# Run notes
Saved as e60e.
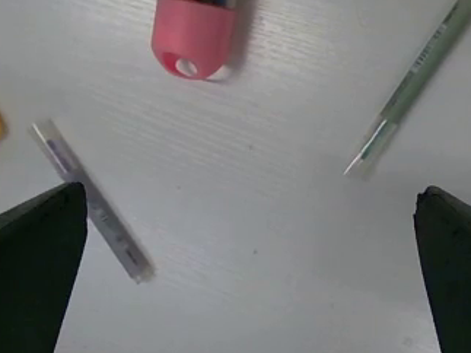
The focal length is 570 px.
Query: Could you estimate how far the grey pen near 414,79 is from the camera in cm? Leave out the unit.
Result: 29.5
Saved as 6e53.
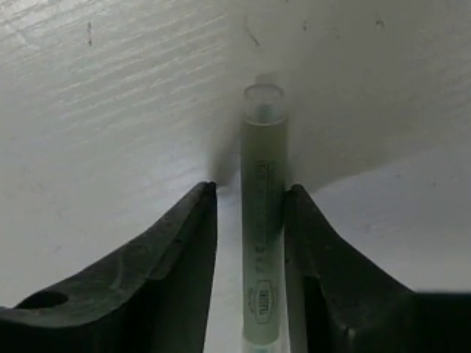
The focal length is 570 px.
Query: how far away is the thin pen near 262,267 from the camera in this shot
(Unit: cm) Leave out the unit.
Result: 16.1
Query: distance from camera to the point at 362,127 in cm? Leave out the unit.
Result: 13.8
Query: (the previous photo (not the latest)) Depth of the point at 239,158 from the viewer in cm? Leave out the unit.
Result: 33.7
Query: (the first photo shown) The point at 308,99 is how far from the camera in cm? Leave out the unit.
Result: 31.9
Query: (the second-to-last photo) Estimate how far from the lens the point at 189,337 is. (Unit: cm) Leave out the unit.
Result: 36.8
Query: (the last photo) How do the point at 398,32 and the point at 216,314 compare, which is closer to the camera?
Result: point at 398,32
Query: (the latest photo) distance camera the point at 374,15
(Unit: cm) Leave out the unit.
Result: 12.2
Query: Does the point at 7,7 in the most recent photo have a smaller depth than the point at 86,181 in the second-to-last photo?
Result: Yes
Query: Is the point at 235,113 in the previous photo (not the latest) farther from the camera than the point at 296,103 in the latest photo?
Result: Yes
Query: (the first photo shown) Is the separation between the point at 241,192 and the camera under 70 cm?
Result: Yes
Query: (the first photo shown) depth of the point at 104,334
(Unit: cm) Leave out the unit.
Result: 38.5
